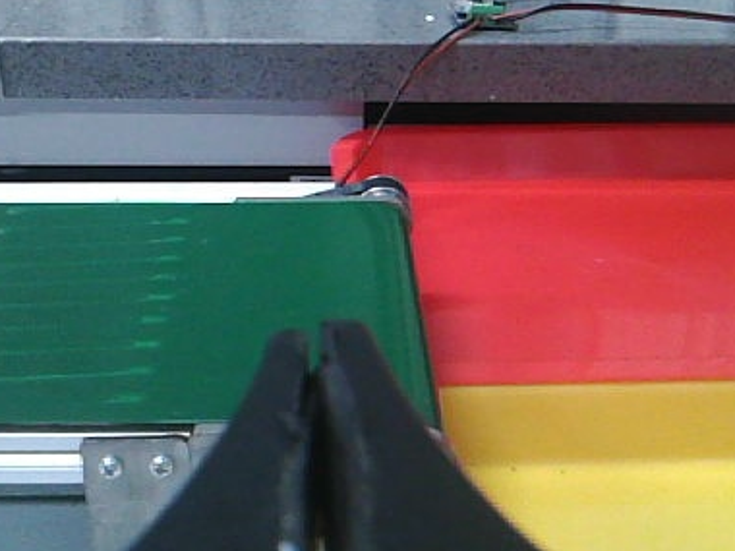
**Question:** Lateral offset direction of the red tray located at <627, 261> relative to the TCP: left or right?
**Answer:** right

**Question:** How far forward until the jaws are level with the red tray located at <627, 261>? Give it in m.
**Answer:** about 0.354 m

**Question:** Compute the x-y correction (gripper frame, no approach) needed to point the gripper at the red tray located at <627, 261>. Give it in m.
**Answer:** right: 0.162 m and down: 0.165 m

